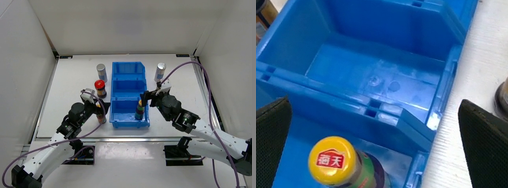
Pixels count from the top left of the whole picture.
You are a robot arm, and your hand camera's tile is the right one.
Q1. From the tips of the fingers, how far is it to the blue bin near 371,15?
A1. The blue bin near 371,15 is 27cm away.

